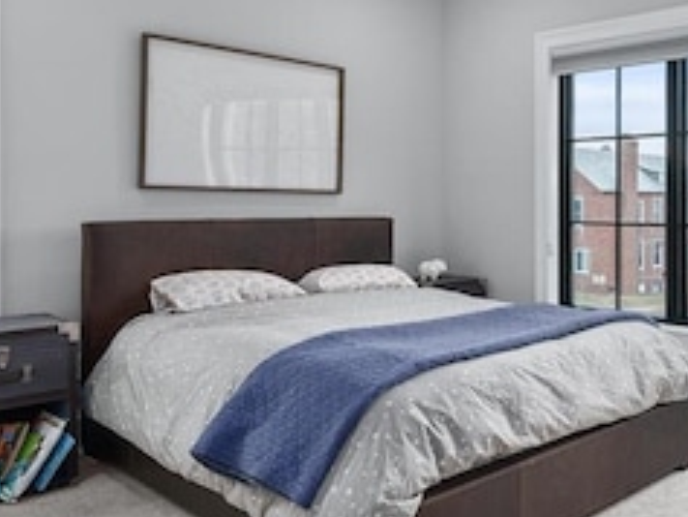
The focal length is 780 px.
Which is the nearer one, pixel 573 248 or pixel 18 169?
pixel 18 169

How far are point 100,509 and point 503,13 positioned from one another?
3.48 meters

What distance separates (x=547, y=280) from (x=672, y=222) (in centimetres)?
88

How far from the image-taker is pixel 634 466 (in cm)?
294

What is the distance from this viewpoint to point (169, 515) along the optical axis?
328 centimetres

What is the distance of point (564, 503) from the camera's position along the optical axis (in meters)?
2.70

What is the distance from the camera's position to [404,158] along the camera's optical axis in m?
5.18

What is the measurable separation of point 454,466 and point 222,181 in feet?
8.26

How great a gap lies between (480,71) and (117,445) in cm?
299

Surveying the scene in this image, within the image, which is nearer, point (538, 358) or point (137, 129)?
point (538, 358)

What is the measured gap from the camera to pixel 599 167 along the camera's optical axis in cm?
452

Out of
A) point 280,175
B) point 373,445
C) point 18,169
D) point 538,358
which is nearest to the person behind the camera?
point 373,445

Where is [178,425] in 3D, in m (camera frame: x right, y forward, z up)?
(-0.55, 3.15, -0.60)

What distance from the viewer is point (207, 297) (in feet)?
13.0

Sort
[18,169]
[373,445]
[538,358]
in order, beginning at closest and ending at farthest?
[373,445]
[538,358]
[18,169]

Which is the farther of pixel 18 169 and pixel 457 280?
pixel 457 280

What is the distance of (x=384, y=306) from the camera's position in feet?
12.6

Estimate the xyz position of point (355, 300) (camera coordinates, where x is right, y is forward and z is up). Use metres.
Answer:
(0.10, 4.02, -0.21)

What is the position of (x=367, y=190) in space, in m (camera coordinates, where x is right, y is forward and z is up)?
(0.19, 5.02, 0.43)

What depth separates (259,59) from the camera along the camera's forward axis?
14.9 feet

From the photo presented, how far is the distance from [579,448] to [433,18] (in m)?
3.47

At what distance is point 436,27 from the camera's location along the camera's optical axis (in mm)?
5311

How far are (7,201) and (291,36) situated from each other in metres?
1.69
